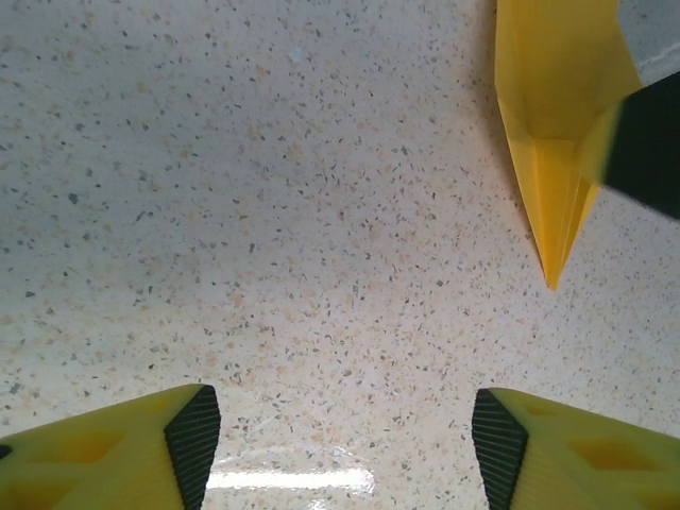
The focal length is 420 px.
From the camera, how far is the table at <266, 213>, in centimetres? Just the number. 19.2
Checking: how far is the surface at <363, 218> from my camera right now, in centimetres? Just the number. 21.2
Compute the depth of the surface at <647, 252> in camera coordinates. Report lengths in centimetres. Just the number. 29.8
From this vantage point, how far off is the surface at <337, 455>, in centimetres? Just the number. 20.1
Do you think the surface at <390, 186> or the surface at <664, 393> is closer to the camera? surface at <390, 186>
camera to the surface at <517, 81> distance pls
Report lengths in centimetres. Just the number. 24.0
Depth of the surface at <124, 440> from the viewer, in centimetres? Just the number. 6.5
